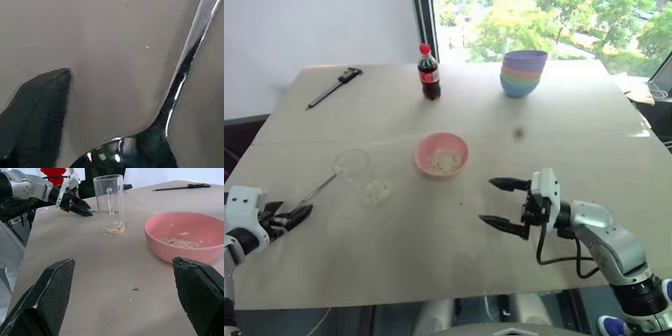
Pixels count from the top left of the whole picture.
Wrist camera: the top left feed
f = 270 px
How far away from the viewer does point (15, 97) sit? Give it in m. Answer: 0.075
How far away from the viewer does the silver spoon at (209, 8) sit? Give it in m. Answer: 0.105
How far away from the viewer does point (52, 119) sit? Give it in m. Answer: 0.085
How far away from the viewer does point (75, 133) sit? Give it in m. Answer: 0.107
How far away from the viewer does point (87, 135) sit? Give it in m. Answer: 0.106
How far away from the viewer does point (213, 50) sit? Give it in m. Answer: 0.102
